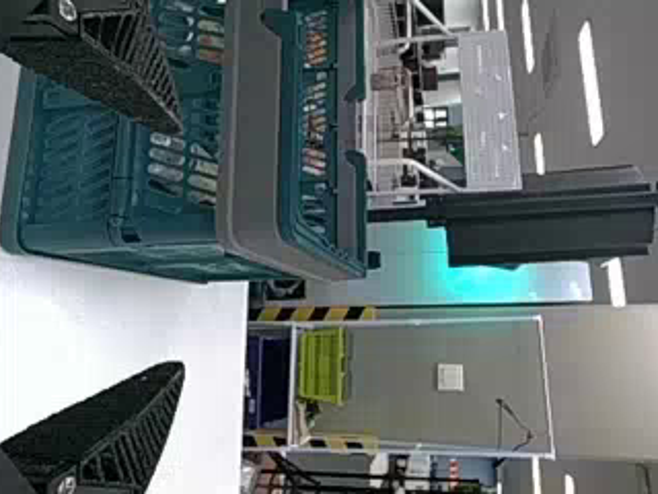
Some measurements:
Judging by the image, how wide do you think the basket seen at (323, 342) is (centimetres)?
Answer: Roughly 21.5 centimetres.
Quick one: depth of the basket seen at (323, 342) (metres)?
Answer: Close to 2.026 metres.
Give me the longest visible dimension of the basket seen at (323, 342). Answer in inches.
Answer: Best guess, 12.0 inches.
